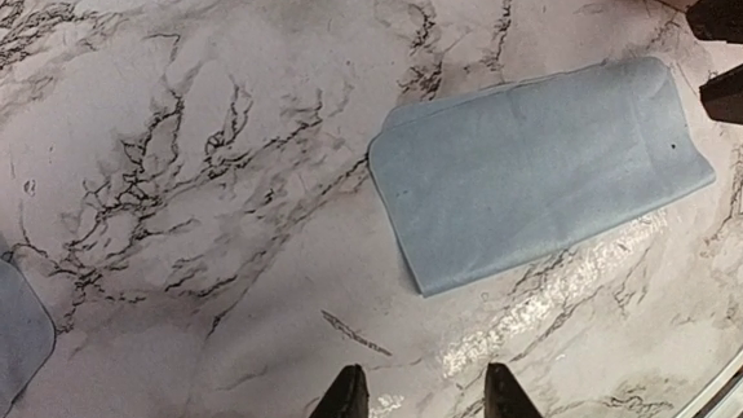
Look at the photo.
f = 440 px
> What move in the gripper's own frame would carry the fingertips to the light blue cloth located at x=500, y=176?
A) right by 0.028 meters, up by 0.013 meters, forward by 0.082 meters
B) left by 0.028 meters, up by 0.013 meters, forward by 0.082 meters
A
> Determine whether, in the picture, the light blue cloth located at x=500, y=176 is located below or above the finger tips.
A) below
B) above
B
